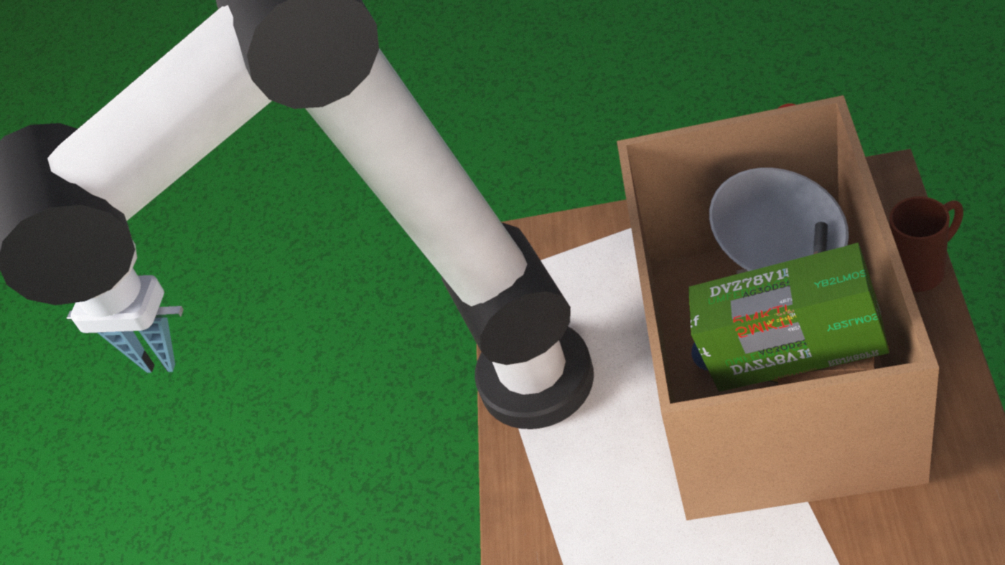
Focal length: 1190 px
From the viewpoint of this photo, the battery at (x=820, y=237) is 1.32 metres away.
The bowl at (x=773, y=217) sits 1.36 metres from the camera.
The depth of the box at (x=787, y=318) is 1.14 metres.
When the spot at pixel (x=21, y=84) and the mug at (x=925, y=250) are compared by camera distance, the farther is the spot at pixel (x=21, y=84).
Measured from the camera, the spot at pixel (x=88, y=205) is 0.98 metres away.
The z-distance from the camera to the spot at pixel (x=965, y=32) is 2.99 metres.
